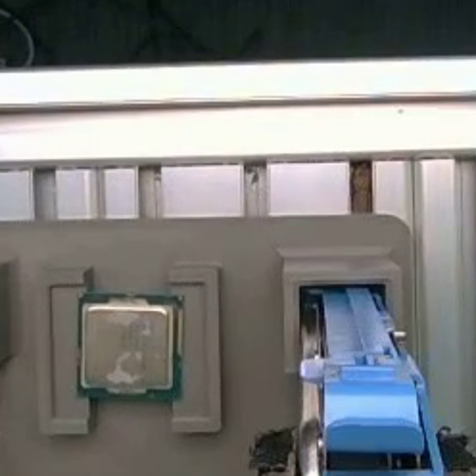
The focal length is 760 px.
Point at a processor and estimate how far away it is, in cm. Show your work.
Position in the image: (127, 344)
Opposite edges: (127, 397), (130, 297)
Size in pixels = √((130 - 127)² + (397 - 297)²) = 100 px
True size ≈ 3.5 cm
Distance from the camera = focal length × true size / size in pixels = 760 × 3.5 / 100 = 26.6 cm
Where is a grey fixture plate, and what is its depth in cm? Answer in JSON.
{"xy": [248, 244], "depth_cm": 27.8}
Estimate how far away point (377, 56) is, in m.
1.079
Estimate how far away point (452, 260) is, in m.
0.286
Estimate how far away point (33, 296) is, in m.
0.271
